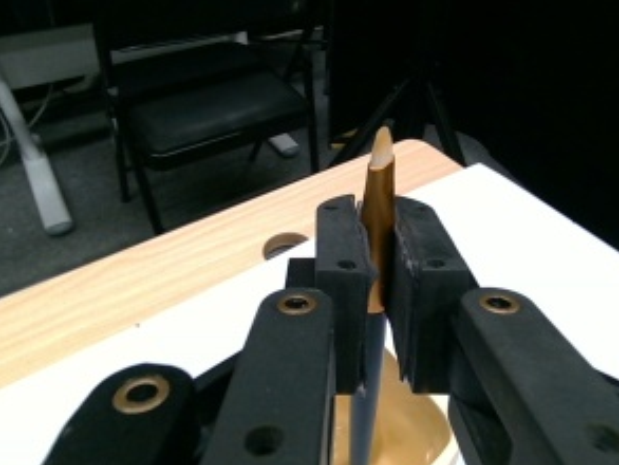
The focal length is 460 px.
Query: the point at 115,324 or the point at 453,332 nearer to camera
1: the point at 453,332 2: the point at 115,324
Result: 1: the point at 453,332
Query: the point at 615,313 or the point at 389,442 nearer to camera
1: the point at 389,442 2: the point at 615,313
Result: 1: the point at 389,442
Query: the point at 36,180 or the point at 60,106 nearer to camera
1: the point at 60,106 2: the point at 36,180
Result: 2: the point at 36,180
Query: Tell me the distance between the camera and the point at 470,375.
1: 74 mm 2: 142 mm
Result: 1: 74 mm
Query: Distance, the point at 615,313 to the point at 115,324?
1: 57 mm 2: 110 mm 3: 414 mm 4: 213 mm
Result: 3: 414 mm
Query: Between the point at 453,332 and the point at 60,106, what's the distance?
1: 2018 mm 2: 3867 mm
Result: 1: 2018 mm
